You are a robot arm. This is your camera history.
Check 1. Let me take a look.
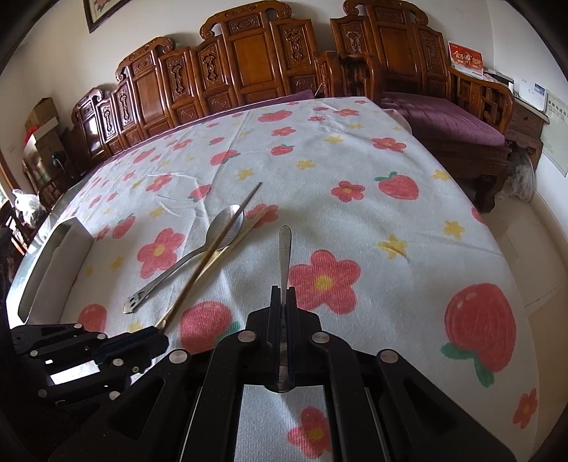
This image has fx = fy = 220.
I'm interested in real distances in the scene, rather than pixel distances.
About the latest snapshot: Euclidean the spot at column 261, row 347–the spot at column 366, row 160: 25.8 centimeters.
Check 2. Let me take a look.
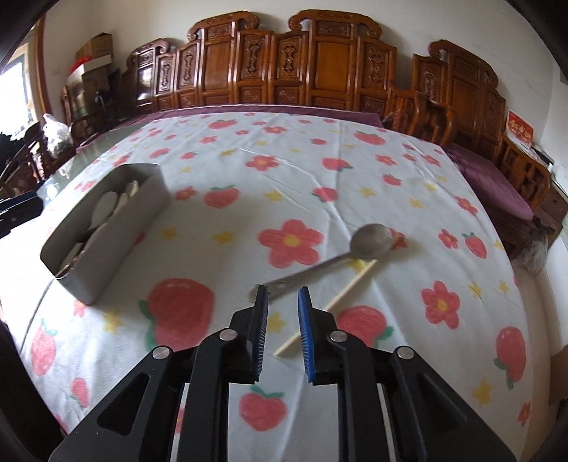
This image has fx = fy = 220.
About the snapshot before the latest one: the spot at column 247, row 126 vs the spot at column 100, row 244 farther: The spot at column 247, row 126.
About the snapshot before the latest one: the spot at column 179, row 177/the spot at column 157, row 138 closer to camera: The spot at column 179, row 177.
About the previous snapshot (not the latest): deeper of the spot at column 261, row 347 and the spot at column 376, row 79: The spot at column 376, row 79.
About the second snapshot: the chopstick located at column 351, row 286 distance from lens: 19.7 centimeters.
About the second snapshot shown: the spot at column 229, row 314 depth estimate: 18.0 centimeters.
